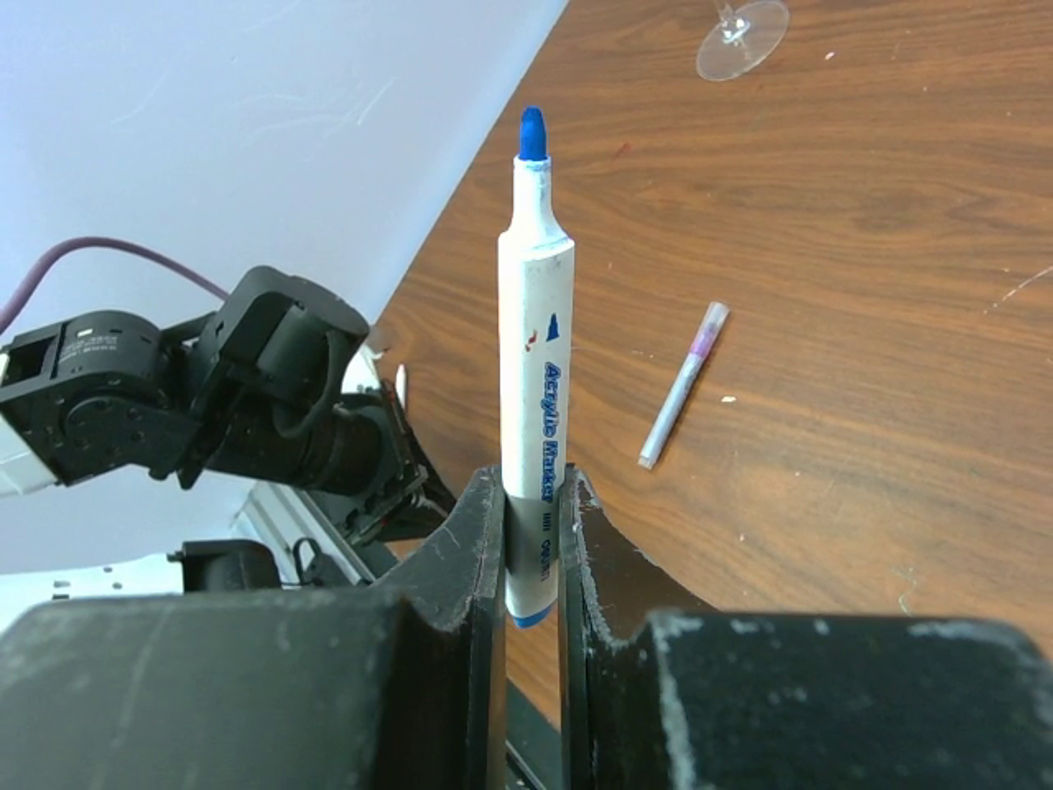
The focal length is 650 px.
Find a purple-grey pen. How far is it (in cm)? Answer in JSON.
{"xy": [718, 311], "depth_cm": 42.4}
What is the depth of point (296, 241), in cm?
69.1
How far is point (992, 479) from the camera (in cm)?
29.7
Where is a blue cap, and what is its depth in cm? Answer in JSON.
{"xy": [532, 127], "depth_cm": 9.3}
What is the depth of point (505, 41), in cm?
76.1
